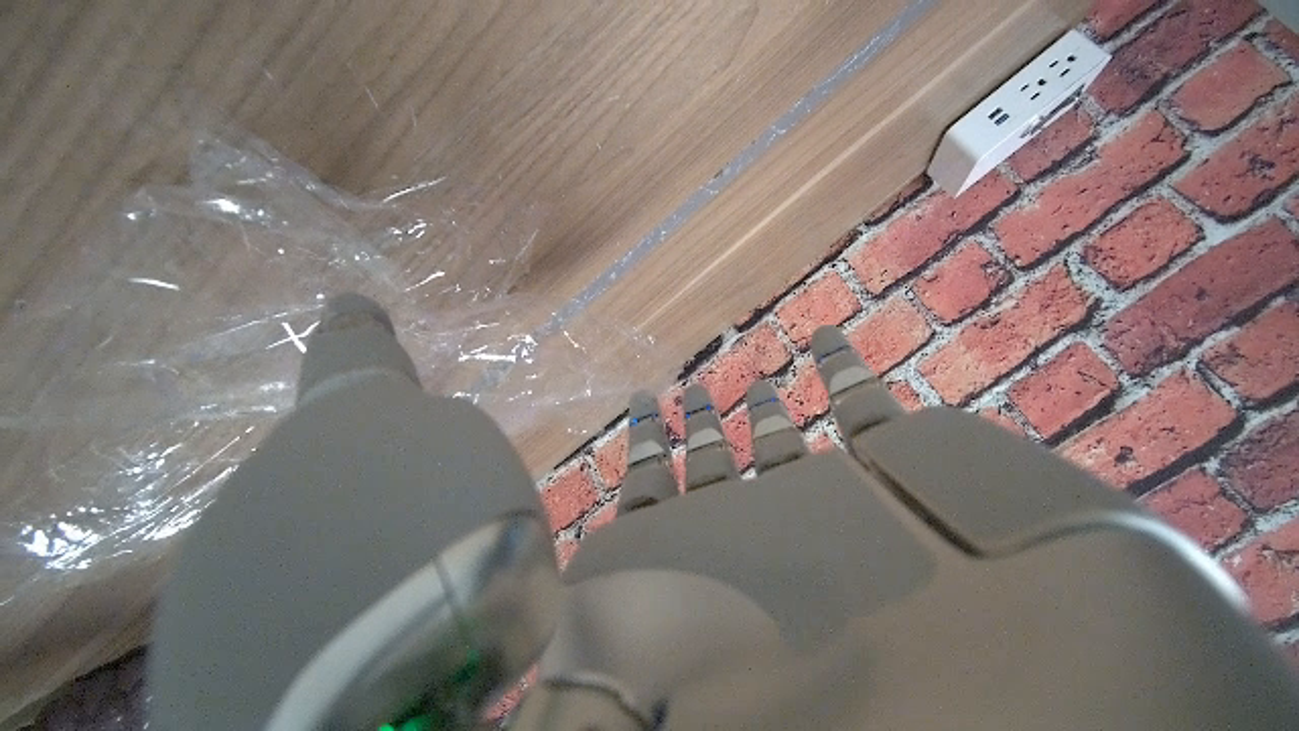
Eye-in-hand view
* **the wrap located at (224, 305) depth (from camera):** 18.1 centimeters.
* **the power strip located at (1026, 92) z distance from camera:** 43.4 centimeters.
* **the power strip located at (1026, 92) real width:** 5.2 centimeters.
